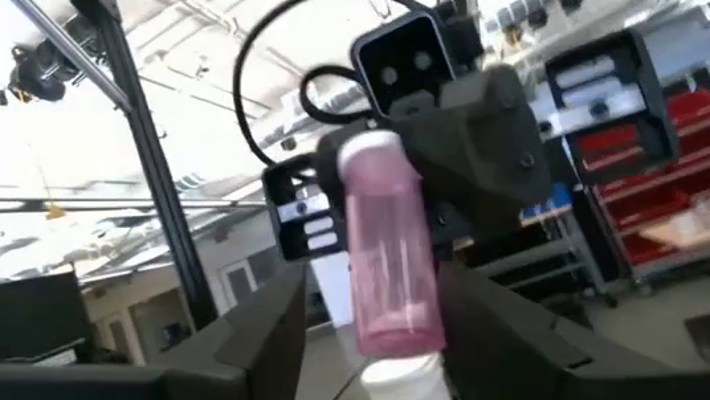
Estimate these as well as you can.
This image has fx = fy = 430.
### Compared with the spot at (172, 24), is the spot at (566, 337) farther from the camera? (yes/no)
no

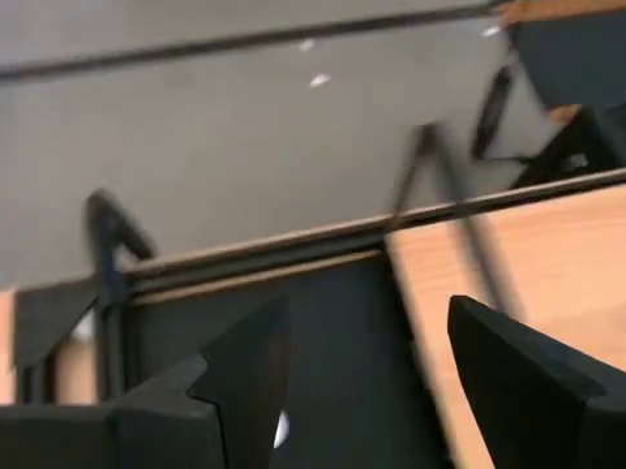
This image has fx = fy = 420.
### Compared with the spot at (530, 440), is the spot at (208, 210) farther from the camera? (yes/no)
yes

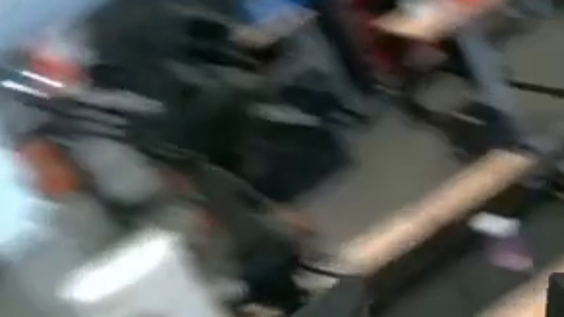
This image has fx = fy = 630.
### Compared with the spot at (236, 269), is the spot at (89, 161) farther from the camera? (yes/no)
yes

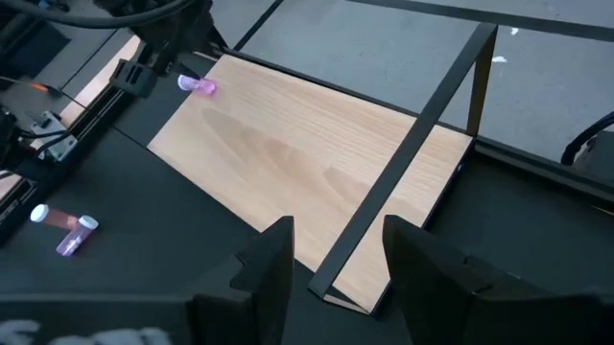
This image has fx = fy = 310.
### Compared with the spot at (527, 56), is the spot at (300, 65) farther from the camera? (yes/no)
yes

